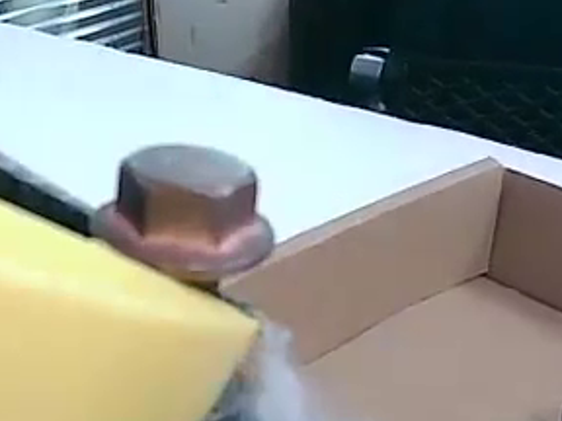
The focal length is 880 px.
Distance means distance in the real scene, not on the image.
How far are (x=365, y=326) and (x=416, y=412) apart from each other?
39 mm

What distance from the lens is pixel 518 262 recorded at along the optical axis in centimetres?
32.4

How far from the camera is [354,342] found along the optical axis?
0.917 ft

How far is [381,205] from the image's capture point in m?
0.285

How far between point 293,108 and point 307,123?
0.021m

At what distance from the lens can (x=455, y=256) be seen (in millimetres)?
316

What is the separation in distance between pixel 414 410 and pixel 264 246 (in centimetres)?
15.4

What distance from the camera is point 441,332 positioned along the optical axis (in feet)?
0.958

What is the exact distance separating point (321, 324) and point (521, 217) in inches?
3.72

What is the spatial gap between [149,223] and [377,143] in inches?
13.77

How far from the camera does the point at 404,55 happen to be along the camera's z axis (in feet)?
2.531

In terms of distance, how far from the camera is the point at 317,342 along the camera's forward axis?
0.876 ft

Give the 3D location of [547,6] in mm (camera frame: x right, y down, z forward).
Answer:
(204, -156, 722)

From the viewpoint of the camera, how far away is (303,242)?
9.85 inches

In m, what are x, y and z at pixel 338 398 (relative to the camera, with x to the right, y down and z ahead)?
(0.017, 0.055, 0.255)

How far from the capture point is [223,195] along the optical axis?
4.29 inches

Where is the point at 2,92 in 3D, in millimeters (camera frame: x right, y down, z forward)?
(-150, -64, 471)
